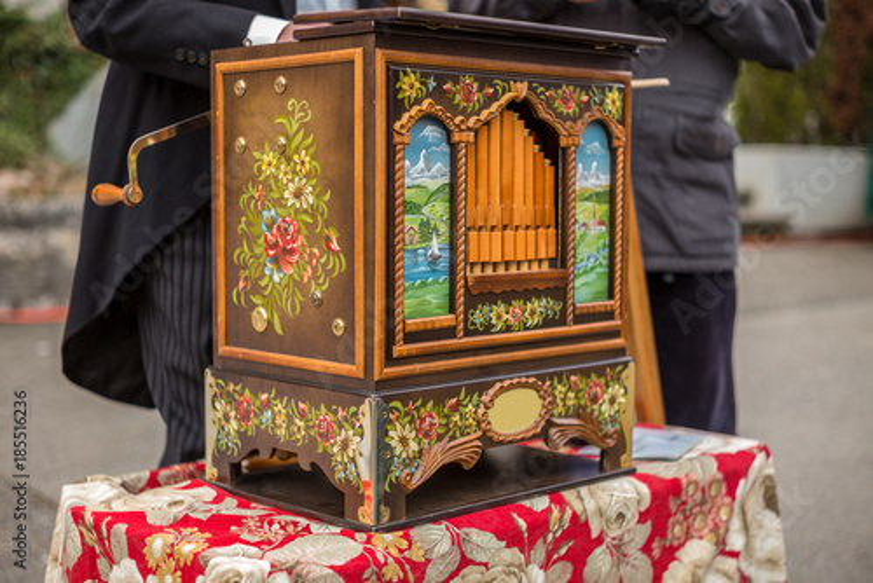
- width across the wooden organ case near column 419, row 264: 0.50m.
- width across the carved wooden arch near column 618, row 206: 0.07m.
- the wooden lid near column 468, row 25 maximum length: 0.43m.
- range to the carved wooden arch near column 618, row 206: 2.24m.
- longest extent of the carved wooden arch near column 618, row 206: 0.27m.
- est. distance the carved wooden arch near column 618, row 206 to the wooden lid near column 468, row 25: 0.38m.
